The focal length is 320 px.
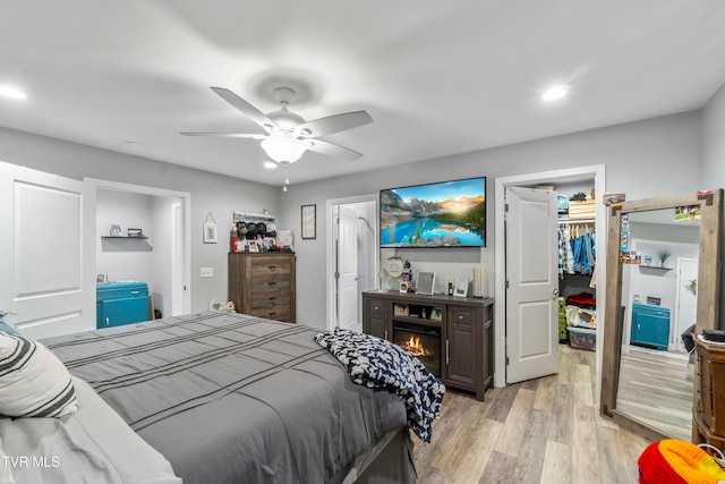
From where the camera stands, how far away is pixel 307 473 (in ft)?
3.80

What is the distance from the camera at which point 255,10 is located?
1395mm

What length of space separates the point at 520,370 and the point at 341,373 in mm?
2535

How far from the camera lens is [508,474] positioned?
194cm

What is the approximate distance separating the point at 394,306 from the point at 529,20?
2716mm

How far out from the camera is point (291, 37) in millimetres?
1564

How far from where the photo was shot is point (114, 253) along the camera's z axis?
4785 millimetres

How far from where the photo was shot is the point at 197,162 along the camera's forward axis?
3.77 metres

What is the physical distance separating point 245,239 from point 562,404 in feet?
13.6

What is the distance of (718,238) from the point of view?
6.54 feet

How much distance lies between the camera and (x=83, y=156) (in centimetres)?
310

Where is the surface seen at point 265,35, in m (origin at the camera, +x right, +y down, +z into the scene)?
(-0.47, -1.01, 1.54)

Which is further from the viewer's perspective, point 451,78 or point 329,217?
point 329,217

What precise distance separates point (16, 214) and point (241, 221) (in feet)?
7.77

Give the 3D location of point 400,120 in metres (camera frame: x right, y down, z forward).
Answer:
(0.31, -0.99, 2.59)

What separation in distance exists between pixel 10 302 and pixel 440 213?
148 inches

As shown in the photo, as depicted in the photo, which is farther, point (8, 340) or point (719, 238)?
point (719, 238)

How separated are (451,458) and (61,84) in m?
3.49

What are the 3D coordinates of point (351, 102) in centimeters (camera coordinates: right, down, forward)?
(-8, -99, 224)

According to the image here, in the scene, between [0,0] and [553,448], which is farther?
[553,448]

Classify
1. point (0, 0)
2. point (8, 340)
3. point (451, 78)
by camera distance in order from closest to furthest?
point (8, 340) → point (0, 0) → point (451, 78)

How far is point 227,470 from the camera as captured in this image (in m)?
0.95

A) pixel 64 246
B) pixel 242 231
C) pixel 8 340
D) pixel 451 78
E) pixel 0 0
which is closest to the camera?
pixel 8 340
